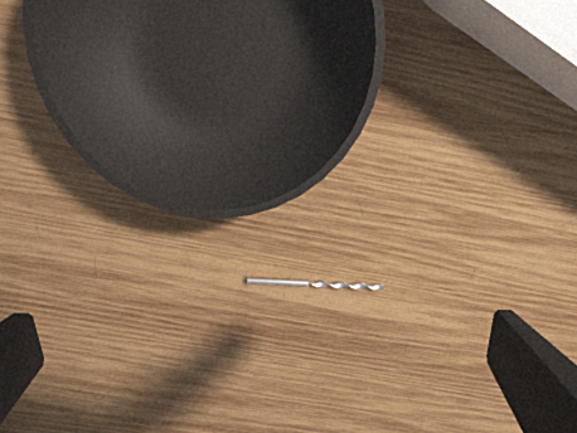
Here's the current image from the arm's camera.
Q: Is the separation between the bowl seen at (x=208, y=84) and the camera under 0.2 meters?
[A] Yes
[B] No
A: A
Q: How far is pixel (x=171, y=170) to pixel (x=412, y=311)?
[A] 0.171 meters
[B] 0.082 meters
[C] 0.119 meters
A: C
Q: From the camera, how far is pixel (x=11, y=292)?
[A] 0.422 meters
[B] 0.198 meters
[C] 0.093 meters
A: B
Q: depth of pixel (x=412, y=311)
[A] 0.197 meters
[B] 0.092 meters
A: A
